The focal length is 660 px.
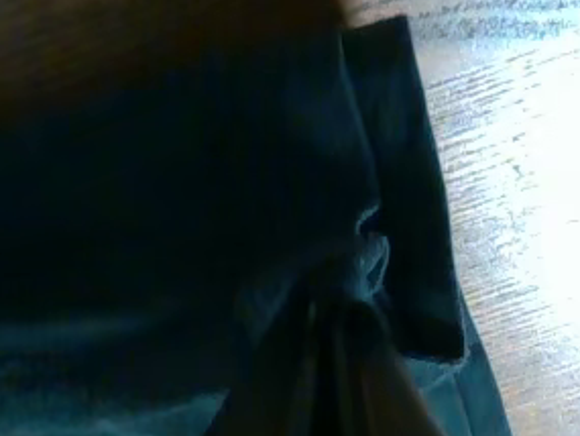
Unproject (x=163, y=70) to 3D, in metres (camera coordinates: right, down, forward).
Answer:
(-0.027, -0.032, 0.145)

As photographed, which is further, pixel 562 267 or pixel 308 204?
pixel 562 267

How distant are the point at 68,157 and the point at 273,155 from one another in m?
0.047

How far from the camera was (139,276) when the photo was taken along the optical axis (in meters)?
0.169

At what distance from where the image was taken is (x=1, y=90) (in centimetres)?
14.5

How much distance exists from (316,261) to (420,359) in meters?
0.042

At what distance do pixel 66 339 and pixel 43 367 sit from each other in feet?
0.038

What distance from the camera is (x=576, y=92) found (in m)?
0.154

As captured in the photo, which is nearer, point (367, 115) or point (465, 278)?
point (367, 115)

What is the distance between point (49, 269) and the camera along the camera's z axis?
167 millimetres

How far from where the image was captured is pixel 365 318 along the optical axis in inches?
3.53

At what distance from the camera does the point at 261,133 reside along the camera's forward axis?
0.149 meters

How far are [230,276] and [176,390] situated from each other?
1.59 inches

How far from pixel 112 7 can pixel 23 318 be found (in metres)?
0.084

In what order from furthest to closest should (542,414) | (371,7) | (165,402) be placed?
(542,414) → (165,402) → (371,7)

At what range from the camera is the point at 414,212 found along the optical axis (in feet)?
0.513

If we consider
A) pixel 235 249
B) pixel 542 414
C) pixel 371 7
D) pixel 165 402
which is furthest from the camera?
pixel 542 414

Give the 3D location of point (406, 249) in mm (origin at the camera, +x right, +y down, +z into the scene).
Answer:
(29, 8, 161)

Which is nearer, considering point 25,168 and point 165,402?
point 25,168

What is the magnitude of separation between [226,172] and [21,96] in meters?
0.048

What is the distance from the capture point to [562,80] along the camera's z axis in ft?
0.499

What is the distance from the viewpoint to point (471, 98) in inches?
6.04

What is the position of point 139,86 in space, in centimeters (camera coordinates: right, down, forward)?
(-3.3, -2.9, 14.6)
